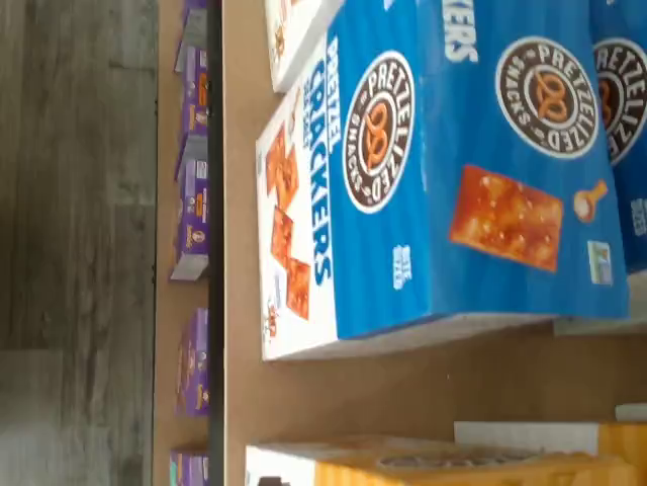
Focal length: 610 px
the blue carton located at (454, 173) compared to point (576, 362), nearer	the blue carton located at (454, 173)
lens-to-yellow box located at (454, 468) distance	0.17 m
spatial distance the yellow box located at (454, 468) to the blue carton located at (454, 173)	0.08 m
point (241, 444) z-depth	0.35 m
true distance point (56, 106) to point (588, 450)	1.05 m
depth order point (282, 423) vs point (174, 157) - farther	point (174, 157)
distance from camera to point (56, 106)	1.07 m
